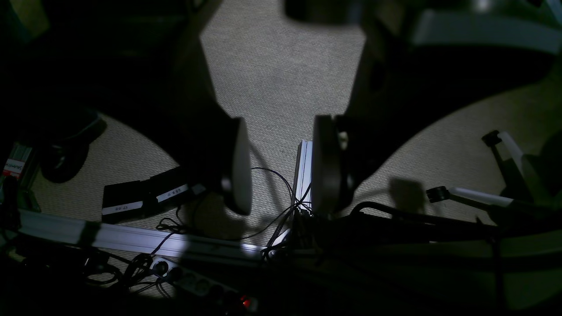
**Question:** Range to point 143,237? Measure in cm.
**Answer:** About 37.2cm from the camera.

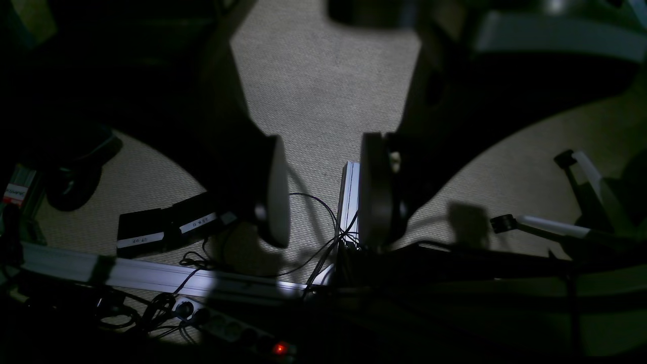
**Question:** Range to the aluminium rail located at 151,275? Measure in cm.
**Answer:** About 37.3cm from the camera.

